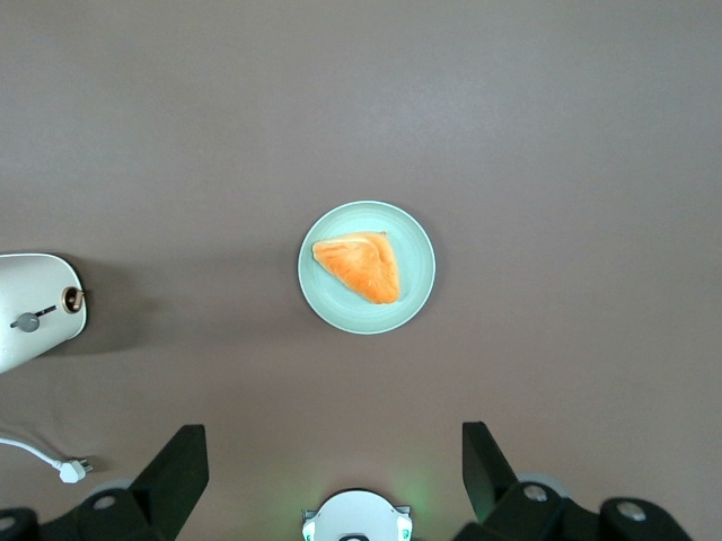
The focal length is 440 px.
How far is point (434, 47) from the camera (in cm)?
59.0
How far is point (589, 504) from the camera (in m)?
0.752
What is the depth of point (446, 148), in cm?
61.9
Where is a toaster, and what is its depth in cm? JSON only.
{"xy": [35, 310], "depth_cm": 55.4}
